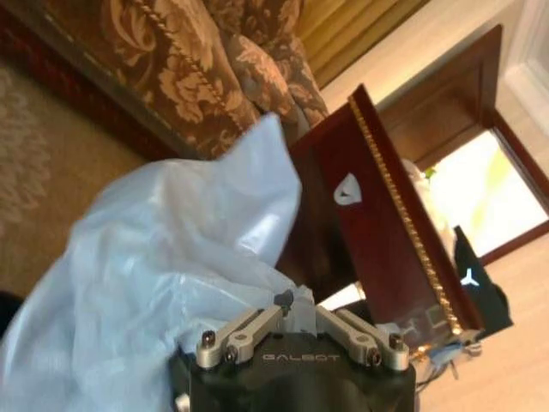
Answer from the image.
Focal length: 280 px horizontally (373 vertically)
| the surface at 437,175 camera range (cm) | 292.1 |
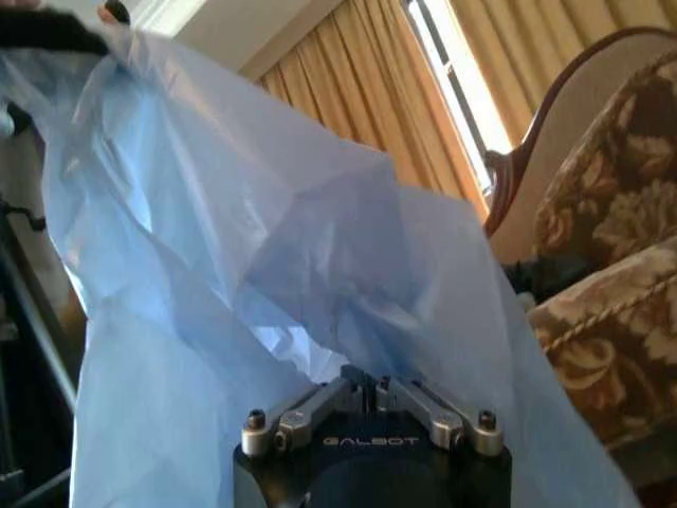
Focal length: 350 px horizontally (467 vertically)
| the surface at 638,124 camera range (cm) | 124.4 |
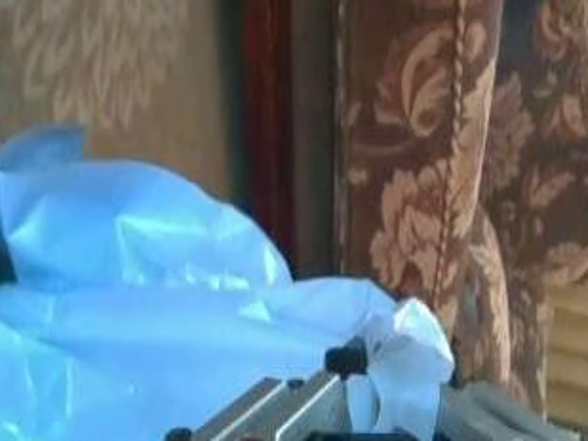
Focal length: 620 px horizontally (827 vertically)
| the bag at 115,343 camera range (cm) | 24.2 |
